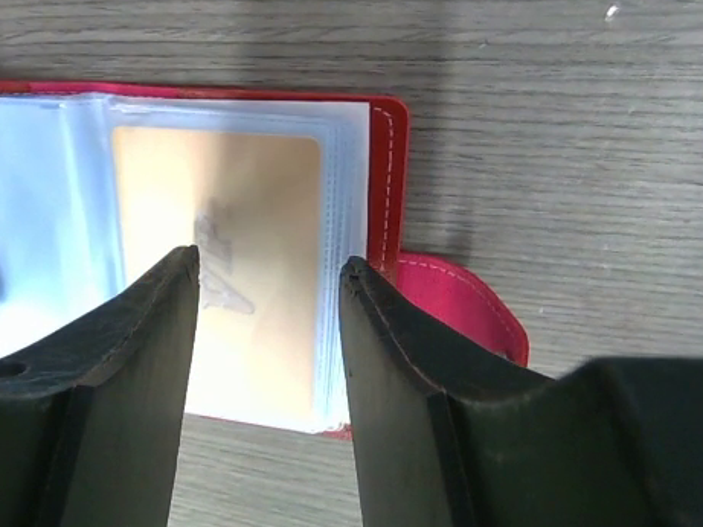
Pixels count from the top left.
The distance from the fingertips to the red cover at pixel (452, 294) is 48 millimetres.
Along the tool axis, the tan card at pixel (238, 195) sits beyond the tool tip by 17 millimetres.
